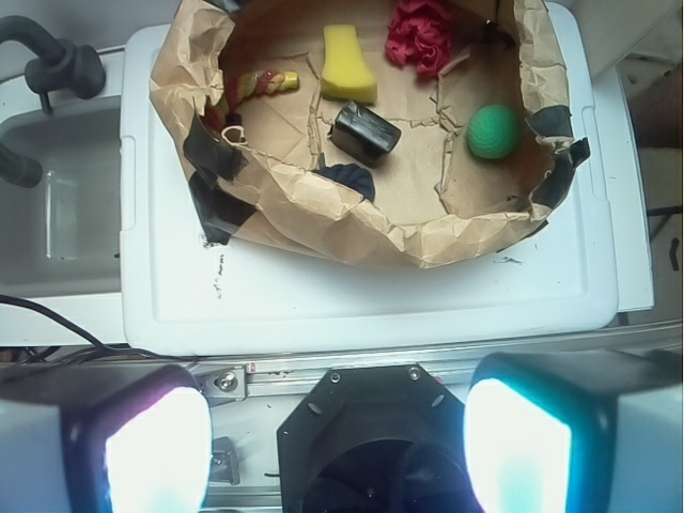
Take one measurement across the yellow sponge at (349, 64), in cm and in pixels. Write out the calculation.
True size ~ 3.4 cm
Opposite edges: (324, 64), (367, 64)
Size in pixels = 367 - 324 = 43 px
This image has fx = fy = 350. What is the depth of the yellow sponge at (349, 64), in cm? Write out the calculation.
Depth = focal length * true size / size in pixels = 350 * 3.4 / 43 = 27.7 cm
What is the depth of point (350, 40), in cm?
27.4
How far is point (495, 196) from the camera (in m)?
0.28
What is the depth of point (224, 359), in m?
0.29
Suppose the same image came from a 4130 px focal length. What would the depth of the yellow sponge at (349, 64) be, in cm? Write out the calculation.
Depth = focal length * true size / size in pixels = 4130 * 3.4 / 43 = 326.6 cm
